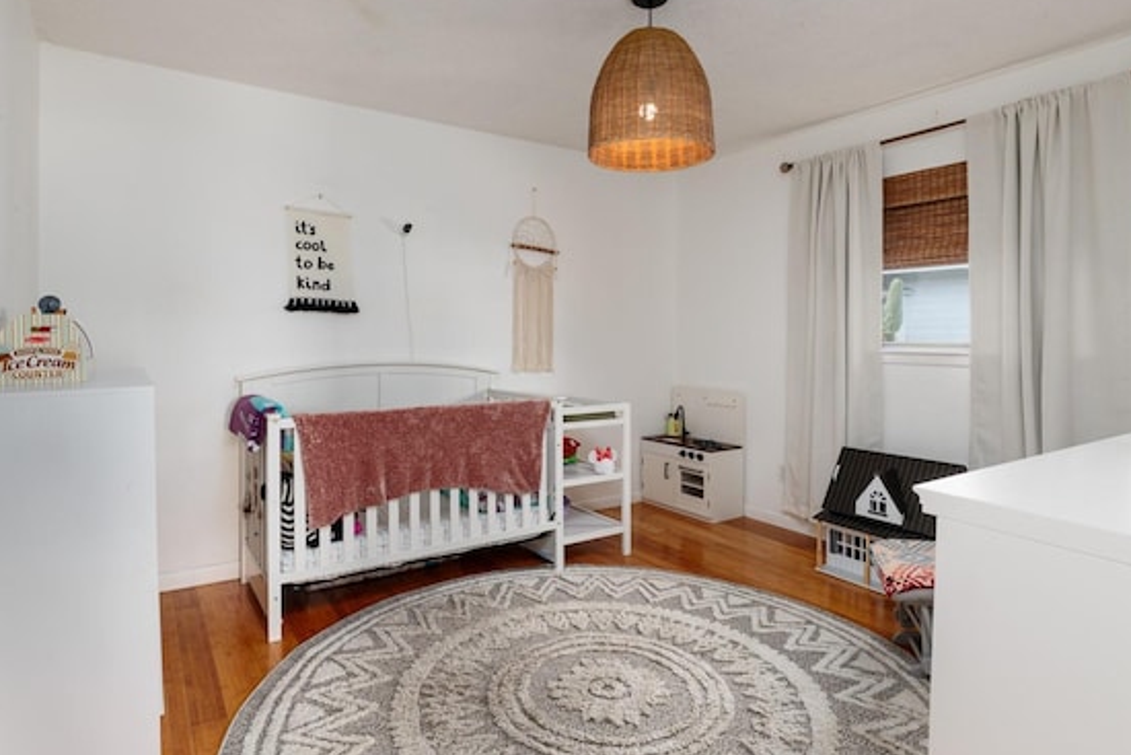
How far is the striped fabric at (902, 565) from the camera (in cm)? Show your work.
Edges: (870, 557), (935, 557)
Actual size ≈ 23.2 cm
Apparent size = 935 − 870 = 65 px
Focal length ≈ 640 px
Depth = focal length × actual size ÷ apparent size = 640 × 23.2 ÷ 65 = 228.4 cm
